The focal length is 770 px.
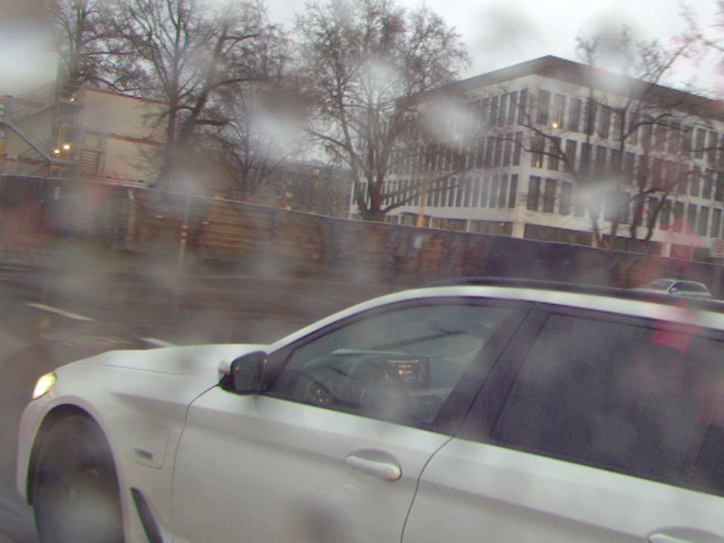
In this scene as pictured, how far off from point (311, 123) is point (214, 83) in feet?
110

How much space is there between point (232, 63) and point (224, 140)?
344cm

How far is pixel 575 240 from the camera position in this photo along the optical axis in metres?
37.6

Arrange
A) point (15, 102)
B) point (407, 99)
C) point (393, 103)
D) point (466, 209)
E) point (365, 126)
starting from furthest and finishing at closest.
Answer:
point (466, 209) → point (407, 99) → point (365, 126) → point (393, 103) → point (15, 102)

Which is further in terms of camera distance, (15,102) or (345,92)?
(345,92)

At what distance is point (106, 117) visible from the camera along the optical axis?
5485 centimetres

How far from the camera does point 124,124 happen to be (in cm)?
5533

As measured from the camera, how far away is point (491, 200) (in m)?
74.0

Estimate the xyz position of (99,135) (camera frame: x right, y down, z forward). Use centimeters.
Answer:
(-1731, -877, 5474)

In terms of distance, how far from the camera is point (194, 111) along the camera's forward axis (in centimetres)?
2684

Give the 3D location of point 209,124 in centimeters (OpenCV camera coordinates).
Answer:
(-514, -490, 2763)

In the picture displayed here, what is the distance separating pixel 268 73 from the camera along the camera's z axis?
27.4m

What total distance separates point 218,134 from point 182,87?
2.73 m

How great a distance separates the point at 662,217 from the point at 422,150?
1835 centimetres

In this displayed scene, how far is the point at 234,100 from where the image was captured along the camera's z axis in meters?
29.7

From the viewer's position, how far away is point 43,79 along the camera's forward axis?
41832 mm

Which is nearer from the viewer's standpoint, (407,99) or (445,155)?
(445,155)

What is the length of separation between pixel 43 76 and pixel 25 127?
2.67 meters

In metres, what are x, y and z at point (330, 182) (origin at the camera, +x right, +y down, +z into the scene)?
(-2.61, -7.67, 69.68)

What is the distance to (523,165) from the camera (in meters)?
68.7

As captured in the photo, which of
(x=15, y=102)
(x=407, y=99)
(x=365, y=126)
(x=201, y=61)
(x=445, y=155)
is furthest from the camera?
(x=407, y=99)

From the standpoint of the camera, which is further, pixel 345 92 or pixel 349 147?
pixel 349 147

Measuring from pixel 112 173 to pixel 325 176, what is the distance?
19.6m
